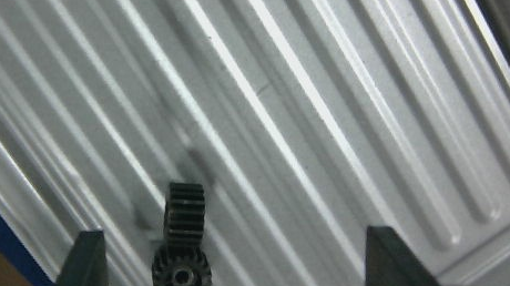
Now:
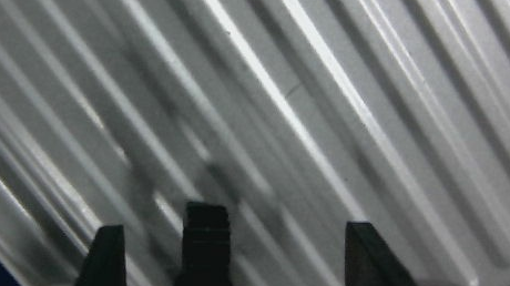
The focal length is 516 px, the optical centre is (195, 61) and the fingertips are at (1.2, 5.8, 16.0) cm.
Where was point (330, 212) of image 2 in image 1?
[293, 195]
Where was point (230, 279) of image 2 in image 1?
[203, 251]
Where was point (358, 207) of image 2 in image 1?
[316, 192]
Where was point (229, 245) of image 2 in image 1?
[203, 220]
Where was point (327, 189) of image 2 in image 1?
[290, 175]
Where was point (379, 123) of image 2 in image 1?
[336, 120]
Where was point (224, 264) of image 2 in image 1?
[199, 233]
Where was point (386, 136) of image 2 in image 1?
[341, 131]
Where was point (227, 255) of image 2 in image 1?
[202, 228]
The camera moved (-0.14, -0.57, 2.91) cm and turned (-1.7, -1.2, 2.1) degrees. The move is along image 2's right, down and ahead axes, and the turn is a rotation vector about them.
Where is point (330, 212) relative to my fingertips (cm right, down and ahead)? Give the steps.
Match in image 1: (293, 195)
Lens distortion: small
Corrected for the turn = (293, 195) rotated by (1.7, 1.2, -2.1) degrees = (308, 175)
Shift in y = 175 − 212 = -37 px
Pixels from centre = 175 − 61 = 114 px
Depth = (focal length × move down − pixels from centre × move ahead) ÷ shift = (516 × (-0.57) − 114 × 2.91) ÷ (-37) = (-294.12 − 331.74) ÷ (-37) = -625.86 ÷ (-37) = 16.9 cm
Right of the camera = (x − centre x) × depth ÷ focal length = (330 − 195) × 16.9 ÷ 516 = 4.4 cm
Down from the camera = (y − centre y) × depth ÷ focal length = (212 − 61) × 16.9 ÷ 516 = 4.9 cm
Offset = (right, down, depth) − fingertips = (4.4, 4.9, 16.9) − (1.2, 5.8, 16.0) = (3.2, -0.9, 0.9) cm
If I closed now, would that point be between the fingertips? maybe
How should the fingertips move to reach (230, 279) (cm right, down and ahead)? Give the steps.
Match in image 1: (203, 251)
Lens distortion: small
Corrected for the turn = (203, 251) rotated by (1.7, 1.2, -2.1) degrees = (220, 233)
Shift in y = 233 − 279 = -46 px
Pixels from centre = 233 − 61 = 172 px
Depth = (focal length × move down − pixels from centre × move ahead) ÷ shift = (516 × (-0.57) − 172 × 2.91) ÷ (-46) = (-294.12 − 500.52) ÷ (-46) = -794.64 ÷ (-46) = 17.3 cm
Right of the camera = (x − centre x) × depth ÷ focal length = (230 − 195) × 17.3 ÷ 516 = 1.2 cm
Down from the camera = (y − centre y) × depth ÷ focal length = (279 − 61) × 17.3 ÷ 516 = 7.3 cm
Offset = (right, down, depth) − fingertips = (1.2, 7.3, 17.3) − (1.2, 5.8, 16.0) = (0.0, 1.5, 1.3) cm
If I closed now, would that point be between the fingertips? maybe
